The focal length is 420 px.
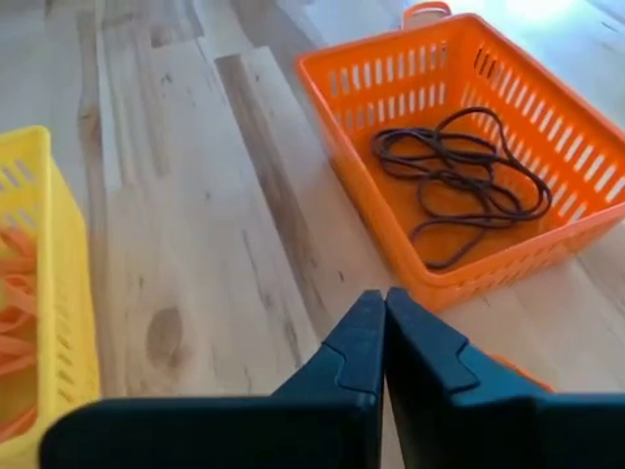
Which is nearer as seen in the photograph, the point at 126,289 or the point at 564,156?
the point at 564,156

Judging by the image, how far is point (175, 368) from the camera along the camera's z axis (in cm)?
19.2

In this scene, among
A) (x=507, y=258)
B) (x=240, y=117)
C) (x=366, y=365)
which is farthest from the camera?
(x=240, y=117)

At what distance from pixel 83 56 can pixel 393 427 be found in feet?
1.205

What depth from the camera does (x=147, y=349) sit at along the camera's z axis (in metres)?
0.199

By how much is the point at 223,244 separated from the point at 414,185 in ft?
0.360

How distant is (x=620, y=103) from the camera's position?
26.1 cm

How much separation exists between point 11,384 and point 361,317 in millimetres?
180

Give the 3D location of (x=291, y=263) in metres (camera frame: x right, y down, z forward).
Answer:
(-0.010, 0.015, 0.217)

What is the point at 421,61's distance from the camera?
9.62 inches

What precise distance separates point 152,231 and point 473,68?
0.207 metres

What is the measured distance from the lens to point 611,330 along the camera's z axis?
0.177m

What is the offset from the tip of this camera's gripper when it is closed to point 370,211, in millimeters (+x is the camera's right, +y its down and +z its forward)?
(8, -29, 89)

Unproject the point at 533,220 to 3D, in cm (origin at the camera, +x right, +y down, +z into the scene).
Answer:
(11.4, -0.7, 20.9)

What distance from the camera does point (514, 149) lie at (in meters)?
0.227

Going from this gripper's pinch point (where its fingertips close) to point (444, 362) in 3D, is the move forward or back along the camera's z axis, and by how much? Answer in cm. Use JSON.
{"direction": "back", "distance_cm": 4.3}

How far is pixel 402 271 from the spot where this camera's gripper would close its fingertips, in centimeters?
7.6

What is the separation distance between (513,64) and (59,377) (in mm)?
242

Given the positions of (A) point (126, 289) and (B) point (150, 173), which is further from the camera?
(B) point (150, 173)

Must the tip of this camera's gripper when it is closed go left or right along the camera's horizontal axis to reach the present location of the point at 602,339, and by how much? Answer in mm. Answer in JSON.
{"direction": "right", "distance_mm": 108}

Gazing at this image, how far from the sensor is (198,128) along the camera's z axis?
289 mm

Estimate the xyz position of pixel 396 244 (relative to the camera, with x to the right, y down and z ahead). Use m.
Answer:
(0.031, 0.004, 0.153)

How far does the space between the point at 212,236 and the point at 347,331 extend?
168mm

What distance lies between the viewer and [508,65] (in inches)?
8.57

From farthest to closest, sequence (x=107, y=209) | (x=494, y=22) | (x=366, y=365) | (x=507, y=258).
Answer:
(x=494, y=22)
(x=107, y=209)
(x=507, y=258)
(x=366, y=365)

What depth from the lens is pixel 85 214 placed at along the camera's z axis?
0.831 feet

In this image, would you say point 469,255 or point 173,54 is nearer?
point 469,255
